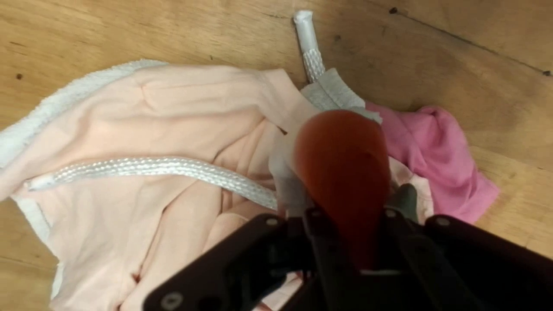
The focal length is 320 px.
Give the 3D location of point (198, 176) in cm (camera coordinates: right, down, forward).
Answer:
(-5.8, 1.4, 23.2)

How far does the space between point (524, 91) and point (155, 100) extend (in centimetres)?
30.2

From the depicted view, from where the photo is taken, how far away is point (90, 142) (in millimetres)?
238

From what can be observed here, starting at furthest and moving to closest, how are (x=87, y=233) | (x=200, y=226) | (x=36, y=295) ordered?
(x=36, y=295) → (x=87, y=233) → (x=200, y=226)

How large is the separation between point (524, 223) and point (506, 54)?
0.163m

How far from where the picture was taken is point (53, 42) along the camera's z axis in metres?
0.244

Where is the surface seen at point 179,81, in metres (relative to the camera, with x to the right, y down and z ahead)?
(-0.068, -0.053, 0.220)

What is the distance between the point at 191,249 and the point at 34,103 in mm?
175

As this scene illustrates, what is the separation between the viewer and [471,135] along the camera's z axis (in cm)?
28.0

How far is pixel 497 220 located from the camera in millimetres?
304

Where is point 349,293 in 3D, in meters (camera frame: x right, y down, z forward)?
(0.017, 0.033, 0.076)

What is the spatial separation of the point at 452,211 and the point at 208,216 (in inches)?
8.36

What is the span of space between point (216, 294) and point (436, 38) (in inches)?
10.23

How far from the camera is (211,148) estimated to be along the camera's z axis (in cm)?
24.3

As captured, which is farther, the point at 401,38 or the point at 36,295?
the point at 36,295

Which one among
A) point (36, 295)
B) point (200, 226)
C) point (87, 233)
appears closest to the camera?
point (200, 226)

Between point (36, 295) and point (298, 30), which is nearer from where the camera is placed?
point (298, 30)

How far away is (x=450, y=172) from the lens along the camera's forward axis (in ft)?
0.880

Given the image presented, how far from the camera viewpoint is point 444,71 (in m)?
0.263

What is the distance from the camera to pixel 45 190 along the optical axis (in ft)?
0.862

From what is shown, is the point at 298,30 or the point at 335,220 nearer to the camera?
the point at 335,220

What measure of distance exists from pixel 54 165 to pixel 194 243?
126 mm

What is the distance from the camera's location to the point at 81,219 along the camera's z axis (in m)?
0.262
